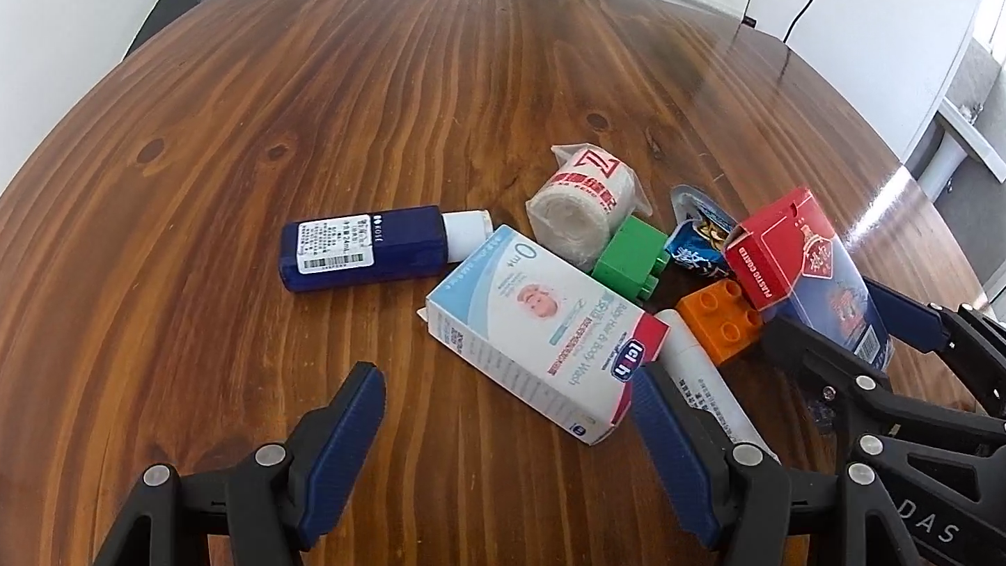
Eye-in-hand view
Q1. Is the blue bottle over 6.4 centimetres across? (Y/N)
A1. N

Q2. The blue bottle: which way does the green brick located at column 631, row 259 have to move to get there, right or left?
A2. left

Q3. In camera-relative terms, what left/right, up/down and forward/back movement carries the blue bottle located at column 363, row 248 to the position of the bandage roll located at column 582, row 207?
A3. right 8.3 centimetres, up 1.6 centimetres, forward 1.0 centimetres

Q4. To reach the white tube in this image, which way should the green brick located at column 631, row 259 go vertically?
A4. down

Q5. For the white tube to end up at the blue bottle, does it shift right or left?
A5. left

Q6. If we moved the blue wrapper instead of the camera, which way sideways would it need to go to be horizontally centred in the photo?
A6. left

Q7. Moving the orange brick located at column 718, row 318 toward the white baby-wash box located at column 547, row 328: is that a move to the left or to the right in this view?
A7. left

